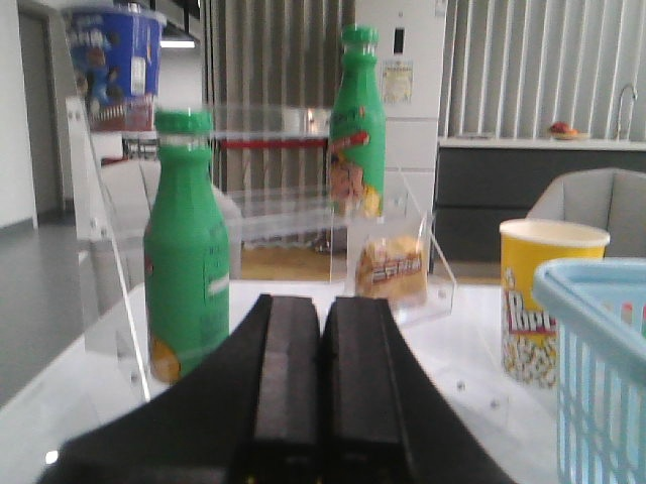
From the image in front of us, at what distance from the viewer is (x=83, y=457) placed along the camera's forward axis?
61mm

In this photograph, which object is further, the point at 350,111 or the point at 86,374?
the point at 86,374

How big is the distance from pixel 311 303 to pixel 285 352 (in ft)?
0.07

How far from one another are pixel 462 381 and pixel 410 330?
15.2cm

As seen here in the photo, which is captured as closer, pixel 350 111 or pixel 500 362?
pixel 350 111

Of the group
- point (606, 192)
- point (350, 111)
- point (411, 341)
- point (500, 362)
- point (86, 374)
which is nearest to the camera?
point (350, 111)

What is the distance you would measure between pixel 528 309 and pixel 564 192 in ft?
3.85

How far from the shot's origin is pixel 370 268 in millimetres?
506

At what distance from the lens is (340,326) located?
0.10m

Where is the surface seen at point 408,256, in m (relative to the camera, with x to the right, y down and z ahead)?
(0.088, 0.038, 0.514)

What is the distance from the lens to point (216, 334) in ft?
1.30

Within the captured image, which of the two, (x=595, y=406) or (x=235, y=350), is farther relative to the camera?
(x=595, y=406)

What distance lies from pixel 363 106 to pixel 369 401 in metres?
0.49

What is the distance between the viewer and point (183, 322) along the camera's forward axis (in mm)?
382

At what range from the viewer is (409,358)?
0.298 ft

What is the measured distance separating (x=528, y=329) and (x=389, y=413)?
569 mm

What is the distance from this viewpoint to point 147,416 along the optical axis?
0.07 meters

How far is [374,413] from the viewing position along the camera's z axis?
0.07m

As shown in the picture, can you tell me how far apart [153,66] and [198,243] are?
208mm

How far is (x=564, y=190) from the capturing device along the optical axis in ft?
5.28

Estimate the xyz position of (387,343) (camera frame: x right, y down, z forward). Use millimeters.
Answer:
(12, 24, 95)

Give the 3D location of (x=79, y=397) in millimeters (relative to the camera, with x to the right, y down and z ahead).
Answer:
(-268, 195, 547)

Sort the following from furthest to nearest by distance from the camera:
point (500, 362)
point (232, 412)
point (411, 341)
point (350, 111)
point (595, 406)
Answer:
1. point (411, 341)
2. point (500, 362)
3. point (350, 111)
4. point (595, 406)
5. point (232, 412)
